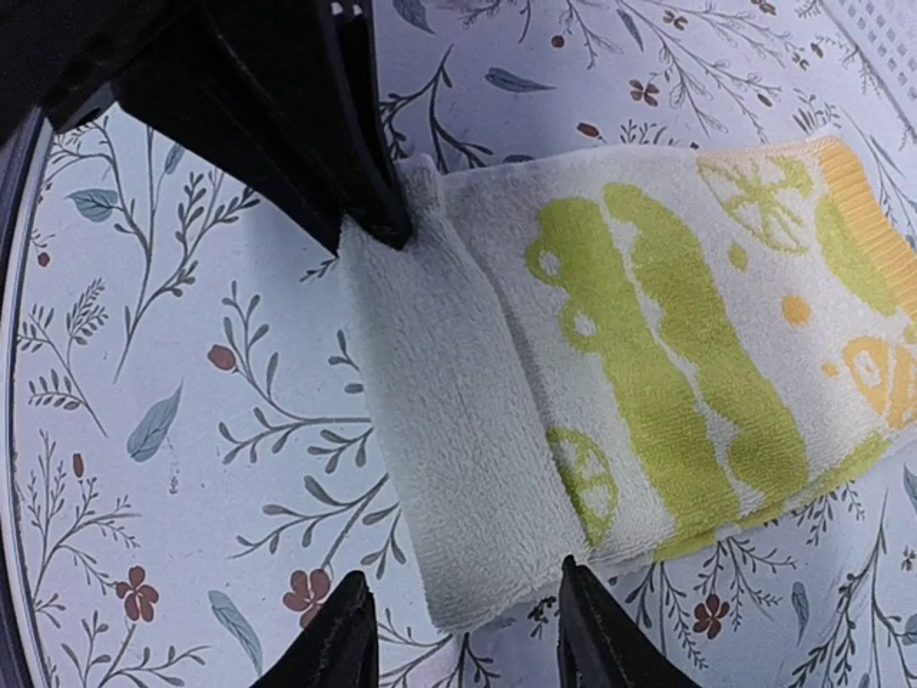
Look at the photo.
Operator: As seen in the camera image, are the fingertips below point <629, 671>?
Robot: No
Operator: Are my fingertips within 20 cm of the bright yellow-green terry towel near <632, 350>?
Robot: Yes
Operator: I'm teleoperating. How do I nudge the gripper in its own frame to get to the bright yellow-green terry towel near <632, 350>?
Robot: 4.4 cm right, 3.3 cm up, 4.7 cm forward
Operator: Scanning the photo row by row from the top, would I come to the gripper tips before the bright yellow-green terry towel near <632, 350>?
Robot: No
